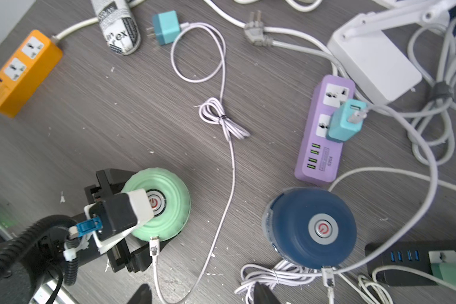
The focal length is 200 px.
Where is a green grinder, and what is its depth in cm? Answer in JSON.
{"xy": [172, 190], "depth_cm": 23.0}
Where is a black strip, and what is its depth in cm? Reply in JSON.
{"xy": [424, 262], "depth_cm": 26.8}
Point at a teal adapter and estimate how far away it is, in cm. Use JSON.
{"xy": [346, 121], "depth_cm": 25.9}
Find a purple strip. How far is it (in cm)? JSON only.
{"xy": [321, 132], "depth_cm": 30.4}
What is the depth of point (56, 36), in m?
0.400
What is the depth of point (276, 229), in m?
0.234
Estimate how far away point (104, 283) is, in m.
0.333
